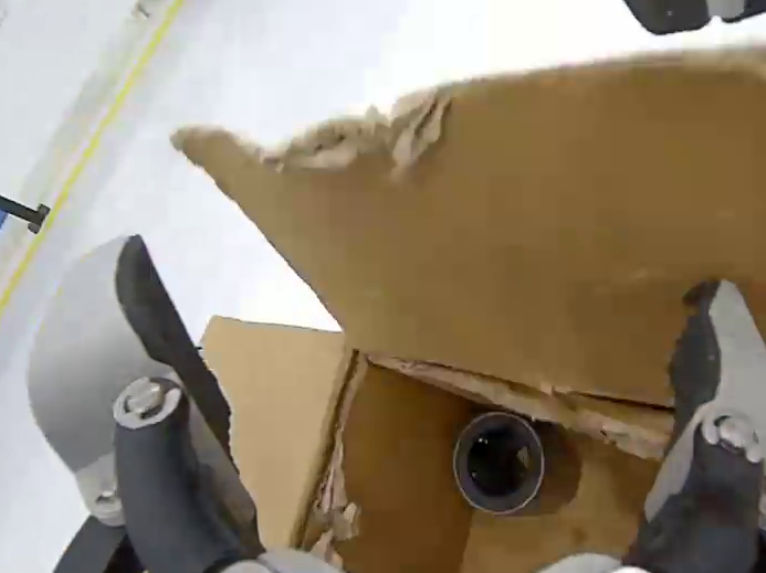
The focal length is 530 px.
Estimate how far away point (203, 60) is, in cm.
222.0
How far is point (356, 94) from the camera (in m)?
1.63
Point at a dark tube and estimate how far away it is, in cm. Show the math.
Position in the image: (500, 458)
Endpoints: (453, 451), (546, 474)
Apparent size = sqrt((546 - 453)**2 + (474 - 451)**2) = 96 px
Actual size ~ 5.2 cm
Depth = focal length * actual size / apparent size = 530 * 5.2 / 96 = 28.7 cm
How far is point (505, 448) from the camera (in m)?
0.29
